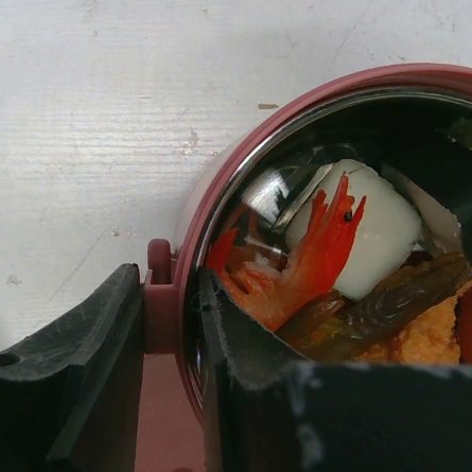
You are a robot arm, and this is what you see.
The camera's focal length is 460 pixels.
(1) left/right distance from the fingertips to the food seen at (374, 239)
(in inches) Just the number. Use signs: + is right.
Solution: 2.7
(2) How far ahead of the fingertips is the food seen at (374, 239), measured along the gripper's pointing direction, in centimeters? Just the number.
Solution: 1.4
